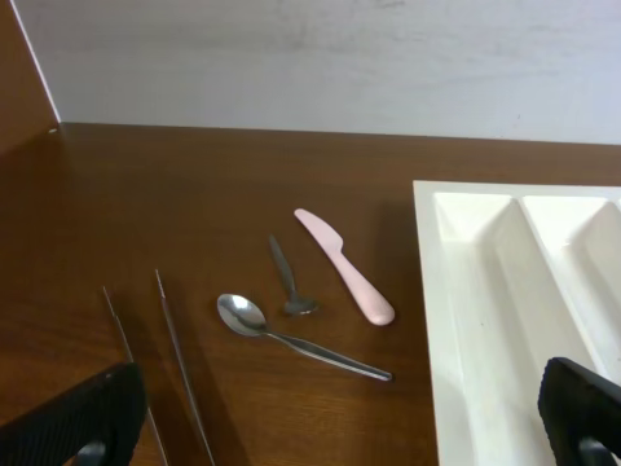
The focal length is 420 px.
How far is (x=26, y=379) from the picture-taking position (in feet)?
0.99

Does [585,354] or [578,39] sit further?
[578,39]

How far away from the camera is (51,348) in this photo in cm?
32.2

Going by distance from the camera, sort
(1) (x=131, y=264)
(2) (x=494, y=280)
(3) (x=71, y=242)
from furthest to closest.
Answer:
(3) (x=71, y=242)
(1) (x=131, y=264)
(2) (x=494, y=280)

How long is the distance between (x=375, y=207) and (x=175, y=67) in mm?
379

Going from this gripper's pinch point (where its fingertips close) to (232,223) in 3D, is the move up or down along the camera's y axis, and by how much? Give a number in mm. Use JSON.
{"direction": "up", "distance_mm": 44}

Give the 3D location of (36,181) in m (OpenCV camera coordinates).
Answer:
(-0.335, -0.063, 0.543)

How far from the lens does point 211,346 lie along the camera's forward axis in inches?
12.33

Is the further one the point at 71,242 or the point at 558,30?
the point at 558,30

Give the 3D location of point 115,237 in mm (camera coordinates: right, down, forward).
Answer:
(-192, 5, 433)

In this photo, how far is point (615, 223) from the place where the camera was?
340mm

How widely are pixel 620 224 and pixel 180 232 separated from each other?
0.41m

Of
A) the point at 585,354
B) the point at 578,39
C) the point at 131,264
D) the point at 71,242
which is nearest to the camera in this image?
the point at 585,354

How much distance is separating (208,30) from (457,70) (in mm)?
338

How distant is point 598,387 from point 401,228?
346 mm

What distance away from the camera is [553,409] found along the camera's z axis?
0.282 ft

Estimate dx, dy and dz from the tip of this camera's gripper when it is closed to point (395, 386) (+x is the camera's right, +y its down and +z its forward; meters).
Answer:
(0.049, 0.067, 0.178)

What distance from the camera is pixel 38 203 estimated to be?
49.8cm

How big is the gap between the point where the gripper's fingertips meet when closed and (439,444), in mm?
126

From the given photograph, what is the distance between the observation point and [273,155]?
565 mm

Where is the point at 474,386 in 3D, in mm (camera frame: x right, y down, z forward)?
(110, 103, 273)

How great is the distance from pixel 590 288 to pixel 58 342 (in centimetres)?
42.4

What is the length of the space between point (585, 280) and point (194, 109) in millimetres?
561

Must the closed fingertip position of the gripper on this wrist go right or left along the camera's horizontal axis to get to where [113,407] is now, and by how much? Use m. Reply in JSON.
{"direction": "left", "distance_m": 0.046}

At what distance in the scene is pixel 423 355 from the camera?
0.955ft

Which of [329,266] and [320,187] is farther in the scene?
[320,187]

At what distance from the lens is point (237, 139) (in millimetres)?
616
